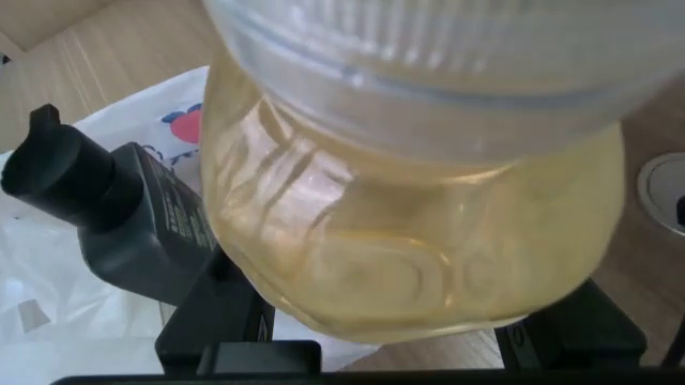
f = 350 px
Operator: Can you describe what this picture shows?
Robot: A clear, yellowish container with a ridged top is close to the camera above a black gripper, with a dark bottle on a white plastic bag and a wood-look surface behind it.
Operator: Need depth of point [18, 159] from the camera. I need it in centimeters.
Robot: 12.6 centimeters.
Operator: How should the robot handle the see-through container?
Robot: Grip it firmly but gently around its sides and keep it upright, so it isn't crushed or spilled.
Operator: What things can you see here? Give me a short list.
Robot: Clear container, dark bottle, white plastic bag, wooden surface, black gripper
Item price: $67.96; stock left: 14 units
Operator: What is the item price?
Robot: $67.96
